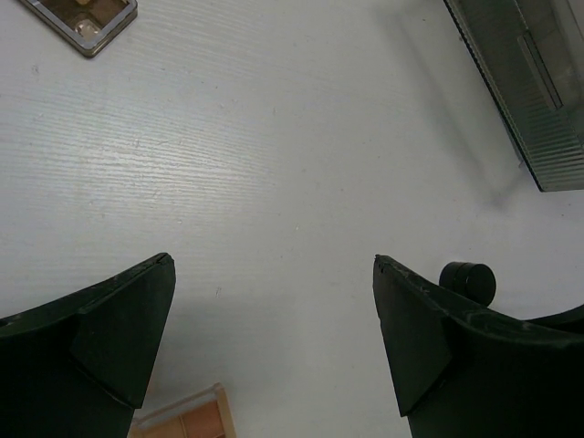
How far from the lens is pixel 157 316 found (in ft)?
0.43

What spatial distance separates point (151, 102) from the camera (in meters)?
0.26

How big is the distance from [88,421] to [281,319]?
21.3cm

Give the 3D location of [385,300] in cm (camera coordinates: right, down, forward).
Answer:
(3.6, 2.8, 12.9)

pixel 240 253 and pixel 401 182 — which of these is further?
pixel 401 182

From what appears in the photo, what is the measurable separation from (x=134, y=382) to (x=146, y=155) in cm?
17.9

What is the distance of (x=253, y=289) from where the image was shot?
283 mm

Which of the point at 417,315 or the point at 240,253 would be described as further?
the point at 240,253

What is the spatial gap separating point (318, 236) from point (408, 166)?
124 mm

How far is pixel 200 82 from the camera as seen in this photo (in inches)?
10.65

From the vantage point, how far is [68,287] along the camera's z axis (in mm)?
231

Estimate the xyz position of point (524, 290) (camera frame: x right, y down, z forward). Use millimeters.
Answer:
(288, 82, 428)

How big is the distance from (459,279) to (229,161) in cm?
24.8

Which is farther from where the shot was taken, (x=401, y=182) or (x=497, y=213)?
(x=497, y=213)

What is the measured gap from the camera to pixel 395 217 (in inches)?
13.66

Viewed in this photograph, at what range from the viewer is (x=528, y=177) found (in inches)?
17.25

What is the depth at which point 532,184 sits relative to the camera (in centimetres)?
44.0
